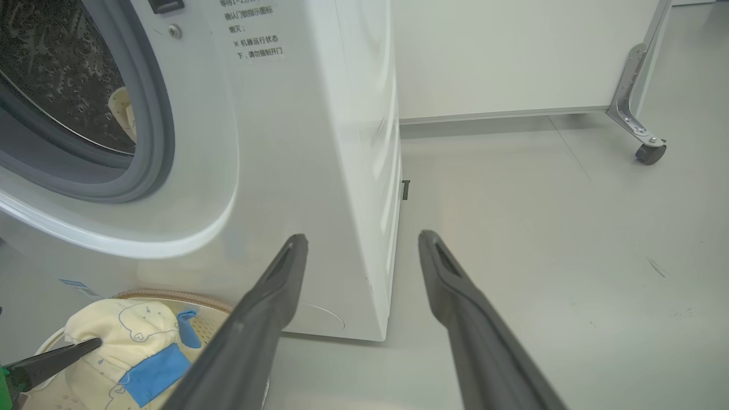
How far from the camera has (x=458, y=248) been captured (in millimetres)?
560

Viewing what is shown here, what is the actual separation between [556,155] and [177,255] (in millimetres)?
842

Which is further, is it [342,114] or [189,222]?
[189,222]

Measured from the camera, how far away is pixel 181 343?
0.368m

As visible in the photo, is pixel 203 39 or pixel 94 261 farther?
pixel 94 261

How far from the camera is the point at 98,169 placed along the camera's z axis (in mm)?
331

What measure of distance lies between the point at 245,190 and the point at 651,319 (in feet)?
1.982

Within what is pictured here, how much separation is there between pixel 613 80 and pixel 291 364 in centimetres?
95.2

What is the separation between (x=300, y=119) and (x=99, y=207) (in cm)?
32.8

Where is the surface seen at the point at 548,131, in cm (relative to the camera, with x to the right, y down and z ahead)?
(52.7, -20.3, 79.9)

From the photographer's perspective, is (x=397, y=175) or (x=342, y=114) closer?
(x=342, y=114)

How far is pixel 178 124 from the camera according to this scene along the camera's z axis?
0.763 ft

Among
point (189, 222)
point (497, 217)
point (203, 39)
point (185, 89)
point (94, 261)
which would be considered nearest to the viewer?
point (203, 39)

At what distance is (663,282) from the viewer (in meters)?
0.448

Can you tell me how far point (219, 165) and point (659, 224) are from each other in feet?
2.519

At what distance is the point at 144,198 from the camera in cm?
30.8

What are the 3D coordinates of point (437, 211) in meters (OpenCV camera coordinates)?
(0.165, 0.022, 0.644)

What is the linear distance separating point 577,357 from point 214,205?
52.4cm

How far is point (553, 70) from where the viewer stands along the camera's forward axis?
66.8 centimetres

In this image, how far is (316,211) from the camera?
0.808 feet

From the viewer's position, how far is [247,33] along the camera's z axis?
15.6 centimetres

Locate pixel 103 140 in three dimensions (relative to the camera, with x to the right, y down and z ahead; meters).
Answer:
(-0.365, -0.086, 0.377)

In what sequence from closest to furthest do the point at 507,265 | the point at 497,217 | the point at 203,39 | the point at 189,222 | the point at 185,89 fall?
the point at 203,39, the point at 185,89, the point at 189,222, the point at 507,265, the point at 497,217
